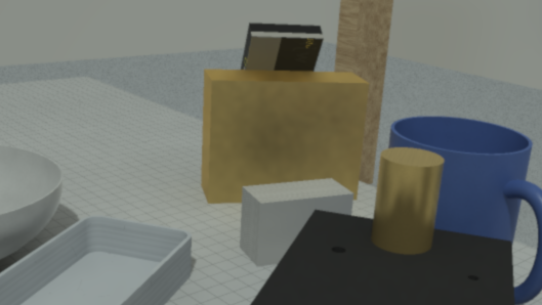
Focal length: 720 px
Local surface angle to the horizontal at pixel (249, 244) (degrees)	90 deg
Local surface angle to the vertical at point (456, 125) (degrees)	0 deg
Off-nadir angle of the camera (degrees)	73 deg
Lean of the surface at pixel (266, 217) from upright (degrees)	0 deg
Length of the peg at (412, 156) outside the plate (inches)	1.7 in
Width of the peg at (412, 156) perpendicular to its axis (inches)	1.2 in
